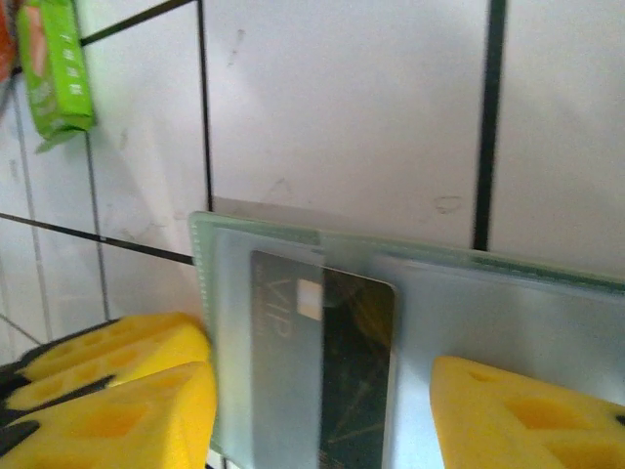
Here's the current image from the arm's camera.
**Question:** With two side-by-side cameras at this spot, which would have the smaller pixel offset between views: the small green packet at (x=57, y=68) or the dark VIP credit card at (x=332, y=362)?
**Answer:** The small green packet

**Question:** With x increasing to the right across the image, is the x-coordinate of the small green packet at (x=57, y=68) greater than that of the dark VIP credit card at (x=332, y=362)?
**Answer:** No

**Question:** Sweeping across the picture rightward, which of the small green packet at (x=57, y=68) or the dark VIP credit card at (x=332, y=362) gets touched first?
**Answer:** The small green packet

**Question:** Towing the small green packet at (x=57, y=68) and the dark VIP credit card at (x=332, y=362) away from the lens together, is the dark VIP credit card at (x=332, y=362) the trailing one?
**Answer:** Yes

